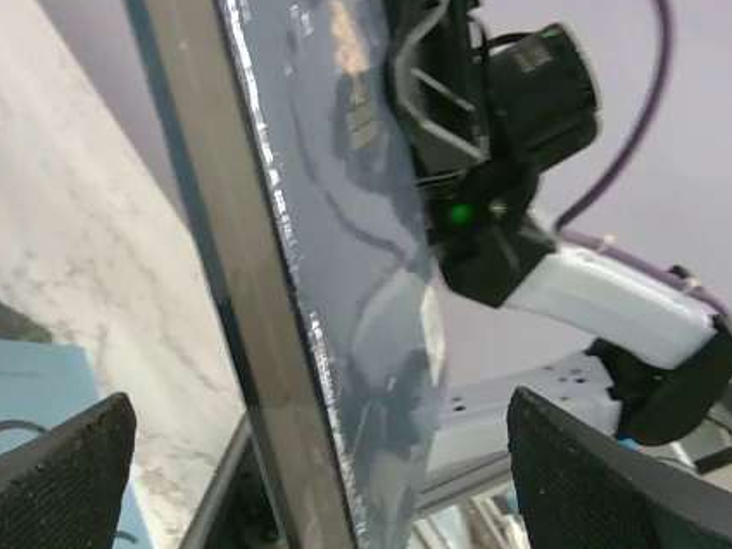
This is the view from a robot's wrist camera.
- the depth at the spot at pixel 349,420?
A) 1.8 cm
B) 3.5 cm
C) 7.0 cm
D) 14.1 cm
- D)
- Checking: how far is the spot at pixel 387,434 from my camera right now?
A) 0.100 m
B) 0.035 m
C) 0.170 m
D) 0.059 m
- C)
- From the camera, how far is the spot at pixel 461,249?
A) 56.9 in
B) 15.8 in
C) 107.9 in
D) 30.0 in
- B)
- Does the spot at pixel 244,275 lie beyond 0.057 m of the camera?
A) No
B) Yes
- B)
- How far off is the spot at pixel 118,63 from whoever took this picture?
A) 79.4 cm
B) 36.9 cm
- A)
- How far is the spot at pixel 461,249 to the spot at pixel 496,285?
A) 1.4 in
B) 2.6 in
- A)
